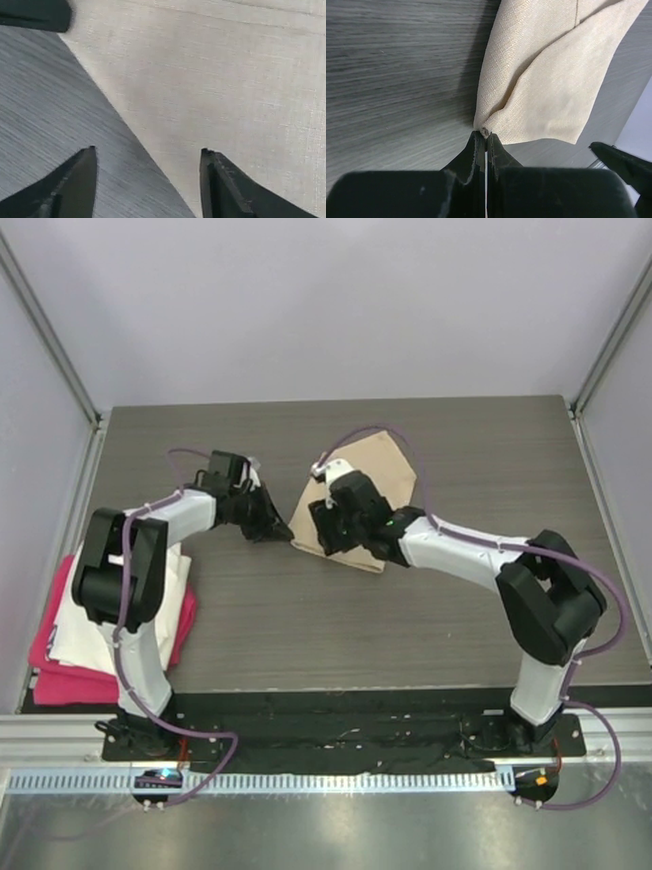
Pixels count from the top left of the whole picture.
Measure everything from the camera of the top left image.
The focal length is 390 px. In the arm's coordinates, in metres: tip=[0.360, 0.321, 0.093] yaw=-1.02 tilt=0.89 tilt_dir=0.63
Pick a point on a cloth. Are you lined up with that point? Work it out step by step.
Cloth: pixel (284, 46)
Where the gripper would land if it went straight down: (163, 148)
Error right in the image: about 0.067 m
Error up in the image: about 0.057 m
Image right, in the arm's axes = (cos(yaw), sin(yaw)) = (cos(-1.02), sin(-1.02)) = (0.523, -0.852)
Image up, in the arm's axes = (-sin(yaw), cos(yaw)) = (0.852, 0.523)
Move = error right * image right + error up * image up = 0.067 * (0.523, -0.852) + 0.057 * (0.852, 0.523) = (0.084, -0.027) m
Target = tip + move = (0.360, 0.321) + (0.084, -0.027) = (0.444, 0.294) m
Distance to move = sqrt(0.084^2 + (-0.027)^2) = 0.088 m
Lined up (within 0.02 m)? 0.088 >= 0.02, so no
